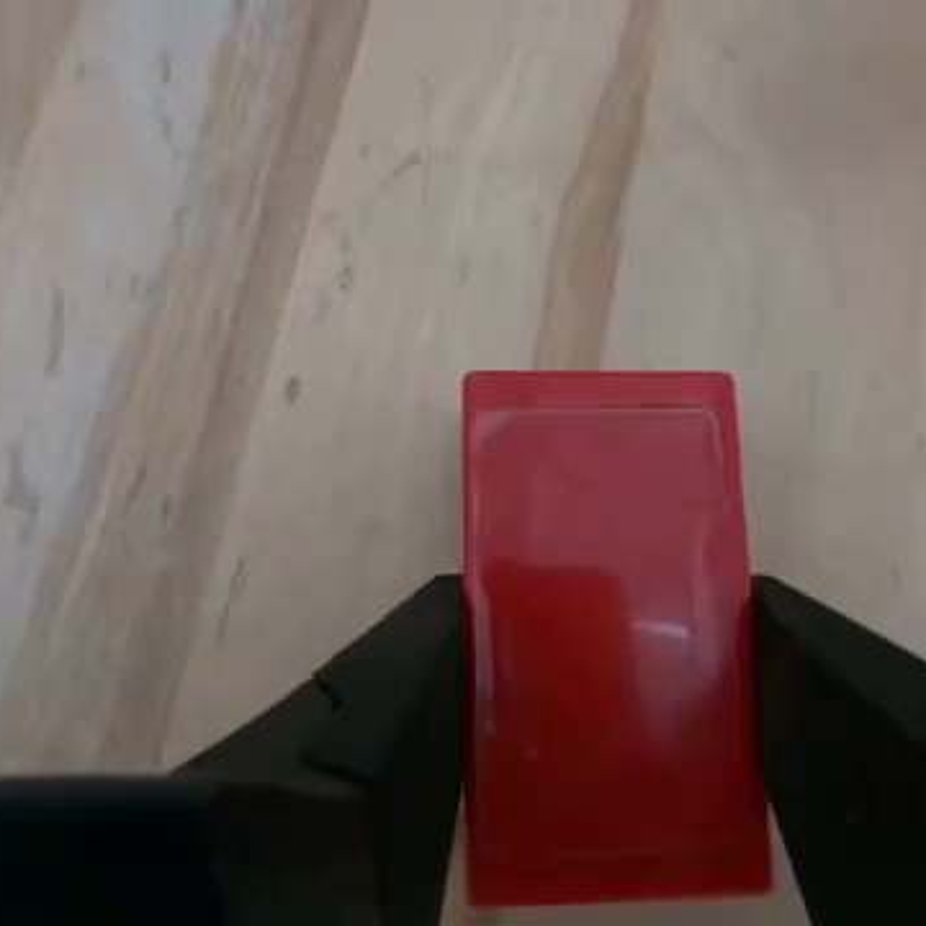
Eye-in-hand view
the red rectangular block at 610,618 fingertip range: 14 mm
